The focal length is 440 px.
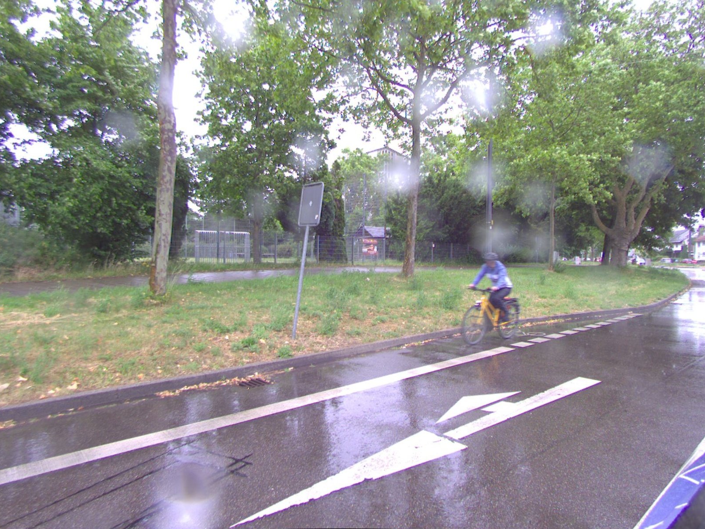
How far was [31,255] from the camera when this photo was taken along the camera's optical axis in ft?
40.6

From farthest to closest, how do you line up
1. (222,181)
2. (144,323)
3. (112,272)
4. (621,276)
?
1. (621,276)
2. (222,181)
3. (112,272)
4. (144,323)

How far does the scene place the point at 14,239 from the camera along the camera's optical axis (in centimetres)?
1231

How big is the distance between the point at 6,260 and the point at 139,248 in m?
54.8

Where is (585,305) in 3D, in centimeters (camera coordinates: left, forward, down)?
(-666, 1266, 112)

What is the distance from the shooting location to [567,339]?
8373 millimetres

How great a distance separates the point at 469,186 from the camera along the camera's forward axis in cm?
3596

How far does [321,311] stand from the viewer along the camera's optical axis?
859 centimetres

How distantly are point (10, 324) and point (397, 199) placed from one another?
25518 mm

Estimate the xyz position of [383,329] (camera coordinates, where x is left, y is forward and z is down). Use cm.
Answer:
(-58, 818, 117)

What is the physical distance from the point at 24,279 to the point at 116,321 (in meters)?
7.47

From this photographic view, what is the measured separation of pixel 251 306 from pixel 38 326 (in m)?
3.52

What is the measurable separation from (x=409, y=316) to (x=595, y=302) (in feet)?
24.1

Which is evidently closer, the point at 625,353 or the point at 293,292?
the point at 293,292

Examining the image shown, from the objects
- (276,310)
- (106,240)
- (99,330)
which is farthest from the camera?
(106,240)

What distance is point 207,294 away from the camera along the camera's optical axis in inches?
370

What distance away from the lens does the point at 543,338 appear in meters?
8.42

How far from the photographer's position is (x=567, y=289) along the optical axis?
1481 cm

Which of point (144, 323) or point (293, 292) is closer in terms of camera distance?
point (144, 323)

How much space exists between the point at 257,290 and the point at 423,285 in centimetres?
492

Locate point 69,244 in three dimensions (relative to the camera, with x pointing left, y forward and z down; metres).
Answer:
(8.74, 13.31, -0.58)

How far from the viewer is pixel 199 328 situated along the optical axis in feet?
22.3

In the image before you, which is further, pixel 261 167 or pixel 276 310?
pixel 261 167
